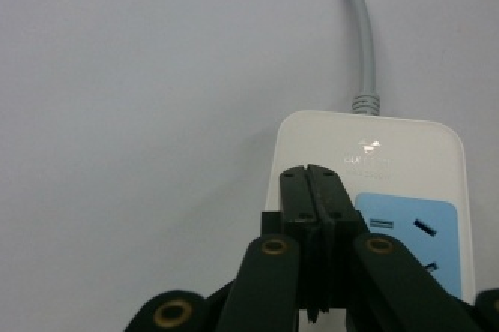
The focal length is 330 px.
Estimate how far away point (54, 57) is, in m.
0.191
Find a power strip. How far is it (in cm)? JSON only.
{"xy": [396, 158], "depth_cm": 12.1}
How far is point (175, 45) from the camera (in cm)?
19.0
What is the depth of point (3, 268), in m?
0.142
